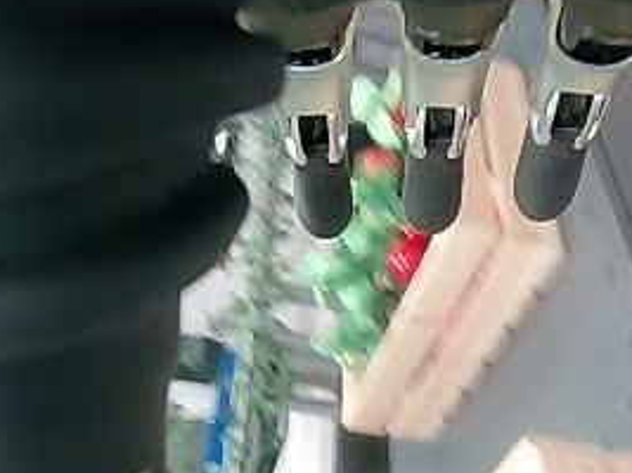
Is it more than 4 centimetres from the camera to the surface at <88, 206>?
Yes.

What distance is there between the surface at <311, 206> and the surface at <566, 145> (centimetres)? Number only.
6.8

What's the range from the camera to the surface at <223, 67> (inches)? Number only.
2.4

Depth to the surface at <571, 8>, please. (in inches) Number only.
5.4

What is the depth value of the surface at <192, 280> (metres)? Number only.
0.065

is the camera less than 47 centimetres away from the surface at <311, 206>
Yes.

